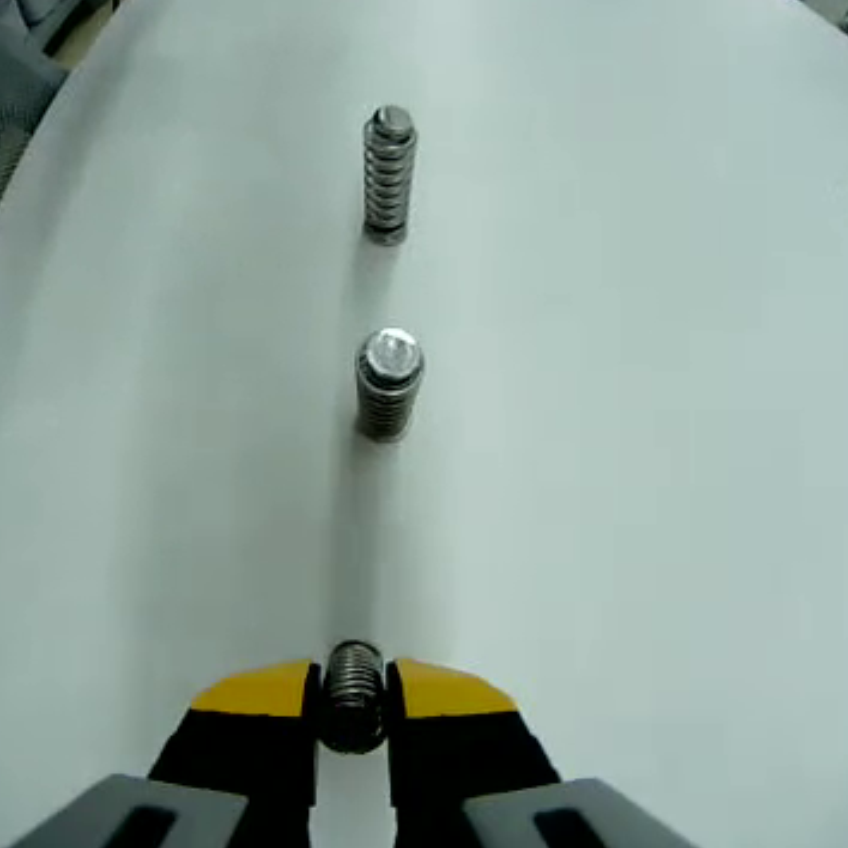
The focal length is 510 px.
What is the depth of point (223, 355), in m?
0.173
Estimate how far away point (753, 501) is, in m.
0.155
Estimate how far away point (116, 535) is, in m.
0.160
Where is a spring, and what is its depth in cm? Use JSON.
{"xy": [389, 135], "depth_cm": 12.7}
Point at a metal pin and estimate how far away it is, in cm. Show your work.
Location: (389, 360)
Opposite edges: (358, 384), (418, 384)
Span in the image = 418 - 358 = 60 px
Physical span ≈ 1.4 cm
Distance = focal length * physical span / span in the image = 510 * 1.4 / 60 = 11.9 cm
